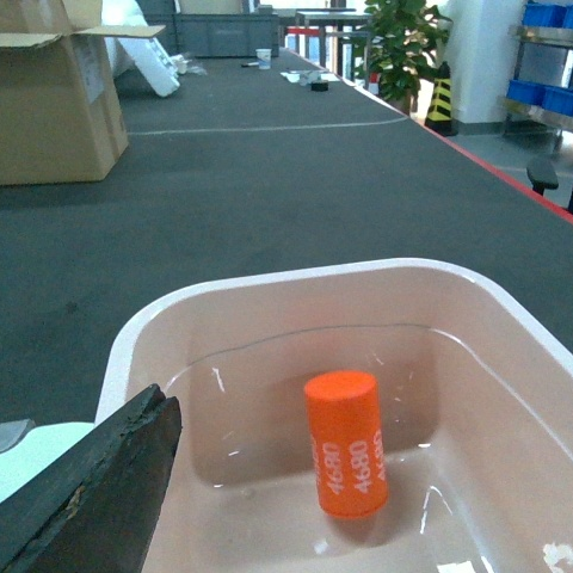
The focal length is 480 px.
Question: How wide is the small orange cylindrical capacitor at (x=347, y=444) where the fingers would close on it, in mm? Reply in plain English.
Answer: Side to side, the width of the small orange cylindrical capacitor at (x=347, y=444) is about 45 millimeters.

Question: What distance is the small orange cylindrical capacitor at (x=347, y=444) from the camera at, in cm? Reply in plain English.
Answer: The small orange cylindrical capacitor at (x=347, y=444) sits 30.3 centimeters from the camera.

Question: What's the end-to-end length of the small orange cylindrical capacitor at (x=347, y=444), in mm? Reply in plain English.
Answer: The longest measurement of the small orange cylindrical capacitor at (x=347, y=444) is around 96 millimeters.

